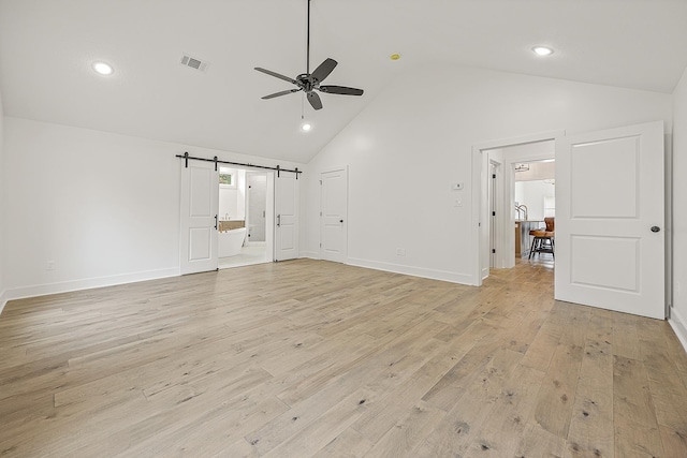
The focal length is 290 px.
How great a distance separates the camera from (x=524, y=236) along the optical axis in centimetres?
798

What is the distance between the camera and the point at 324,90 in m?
3.47

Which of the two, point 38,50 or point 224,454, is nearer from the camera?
point 224,454

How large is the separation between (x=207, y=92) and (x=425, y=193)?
3878mm

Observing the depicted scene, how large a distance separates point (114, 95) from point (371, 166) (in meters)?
4.26

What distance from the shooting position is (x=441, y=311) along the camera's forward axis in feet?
11.0

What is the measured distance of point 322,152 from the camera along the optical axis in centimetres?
707

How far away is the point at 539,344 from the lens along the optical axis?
250 centimetres

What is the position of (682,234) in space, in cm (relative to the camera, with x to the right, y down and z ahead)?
(318, 5, 273)

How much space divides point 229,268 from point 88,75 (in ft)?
12.3

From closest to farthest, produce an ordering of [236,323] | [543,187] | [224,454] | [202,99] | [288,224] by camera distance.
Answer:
[224,454] < [236,323] < [202,99] < [288,224] < [543,187]

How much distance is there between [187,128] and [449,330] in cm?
514

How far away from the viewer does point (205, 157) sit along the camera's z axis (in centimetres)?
568

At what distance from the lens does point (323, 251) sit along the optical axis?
715cm

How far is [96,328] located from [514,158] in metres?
6.96

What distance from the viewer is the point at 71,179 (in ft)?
14.1

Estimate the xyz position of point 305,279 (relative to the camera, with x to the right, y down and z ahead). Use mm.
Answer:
(-658, 871, 5027)

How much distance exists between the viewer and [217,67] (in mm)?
4070

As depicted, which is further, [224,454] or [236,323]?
[236,323]

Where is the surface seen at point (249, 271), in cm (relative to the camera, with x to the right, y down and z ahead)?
(-185, 85, 574)

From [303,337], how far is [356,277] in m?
2.59

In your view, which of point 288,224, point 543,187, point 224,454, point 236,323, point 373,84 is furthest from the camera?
point 543,187

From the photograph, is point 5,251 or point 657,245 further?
point 5,251
